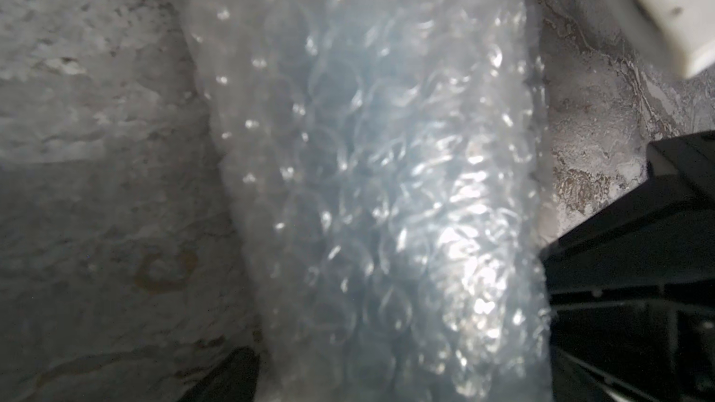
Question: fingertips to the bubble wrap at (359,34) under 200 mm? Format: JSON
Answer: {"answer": true}

